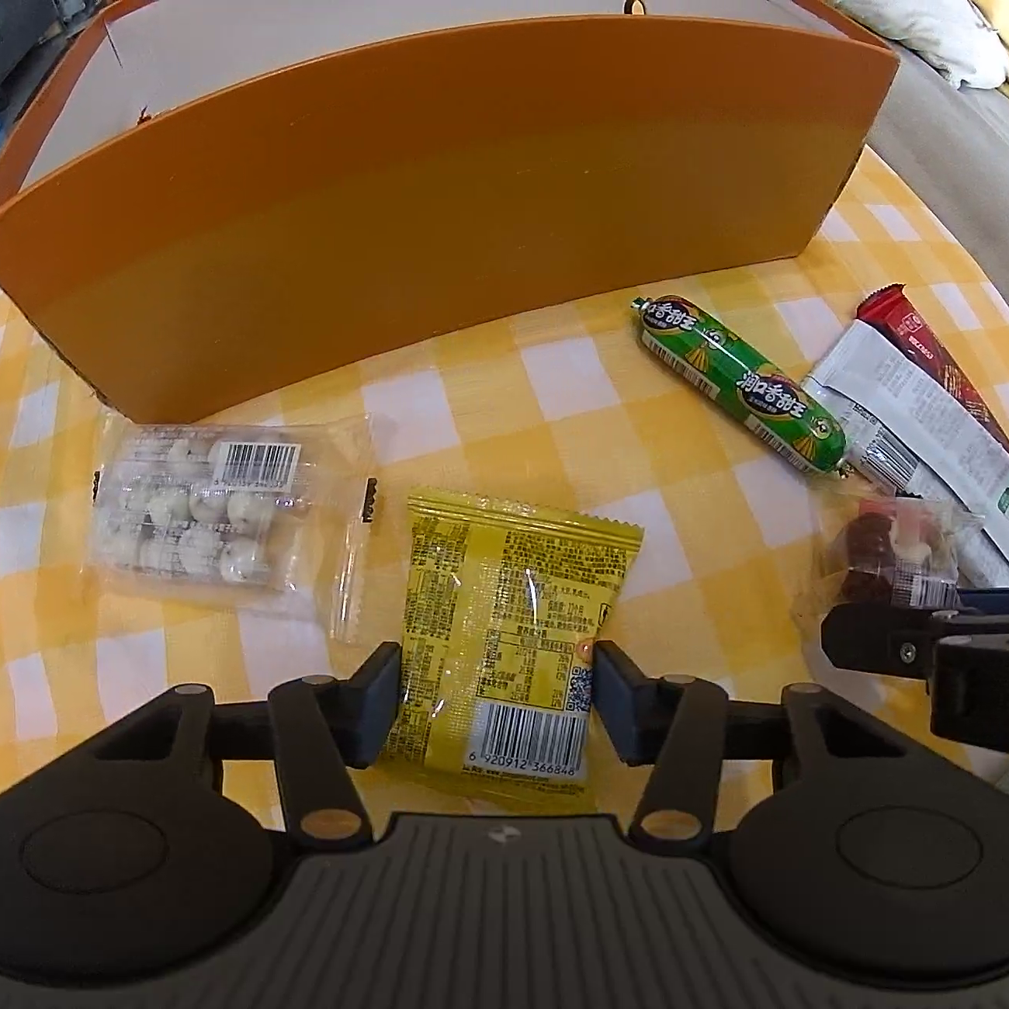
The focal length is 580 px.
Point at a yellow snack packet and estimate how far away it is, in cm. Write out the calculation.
Pixel: (511, 590)
Edges: (479, 795), (527, 504)
Size in the image = sqrt((527 - 479)**2 + (795 - 504)**2) = 295 px
Real size ~ 7.7 cm
Distance from the camera = focal length * real size / size in the image = 580 * 7.7 / 295 = 15.1 cm
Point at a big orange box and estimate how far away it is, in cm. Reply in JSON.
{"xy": [235, 201], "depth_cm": 11.7}
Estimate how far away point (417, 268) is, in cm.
16.5
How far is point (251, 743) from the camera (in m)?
0.088
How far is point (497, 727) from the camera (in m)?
0.137
